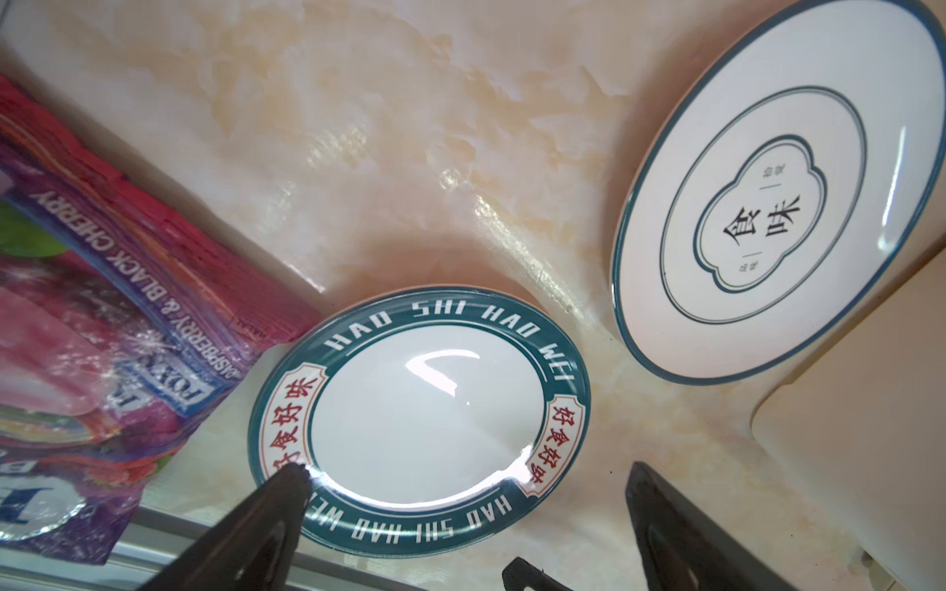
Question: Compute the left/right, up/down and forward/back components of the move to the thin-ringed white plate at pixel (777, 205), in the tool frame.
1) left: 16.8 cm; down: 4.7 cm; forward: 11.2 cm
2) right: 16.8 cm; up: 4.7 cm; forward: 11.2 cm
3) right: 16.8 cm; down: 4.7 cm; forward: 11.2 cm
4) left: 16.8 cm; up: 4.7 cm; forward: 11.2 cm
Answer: 2)

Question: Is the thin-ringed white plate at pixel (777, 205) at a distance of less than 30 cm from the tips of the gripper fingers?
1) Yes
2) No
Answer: 1)

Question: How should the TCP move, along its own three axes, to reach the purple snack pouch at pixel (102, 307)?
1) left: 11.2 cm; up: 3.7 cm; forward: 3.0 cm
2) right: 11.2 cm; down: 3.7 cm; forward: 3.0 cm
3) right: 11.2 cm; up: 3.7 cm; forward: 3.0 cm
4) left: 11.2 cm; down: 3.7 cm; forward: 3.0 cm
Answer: 1)

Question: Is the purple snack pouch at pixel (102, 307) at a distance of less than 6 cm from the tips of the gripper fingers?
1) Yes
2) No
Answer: 2)

